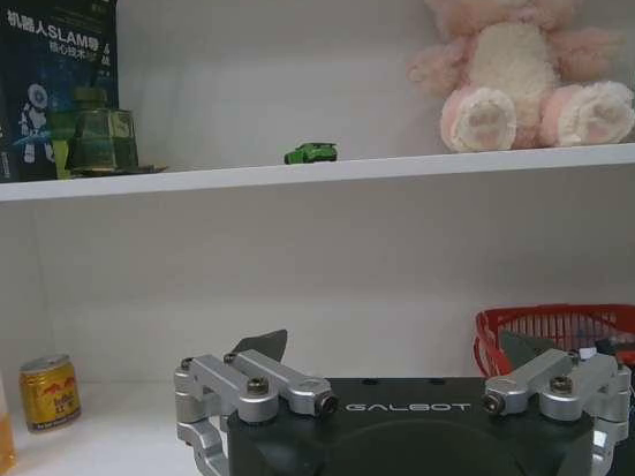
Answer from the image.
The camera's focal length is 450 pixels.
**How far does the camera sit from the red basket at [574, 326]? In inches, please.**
About 26.3 in from the camera.

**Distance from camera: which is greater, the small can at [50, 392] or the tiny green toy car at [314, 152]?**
It would be the small can.

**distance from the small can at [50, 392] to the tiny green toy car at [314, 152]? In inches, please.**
Close to 19.7 in.

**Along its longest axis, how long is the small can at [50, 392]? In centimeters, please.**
It comes to about 9.9 cm.

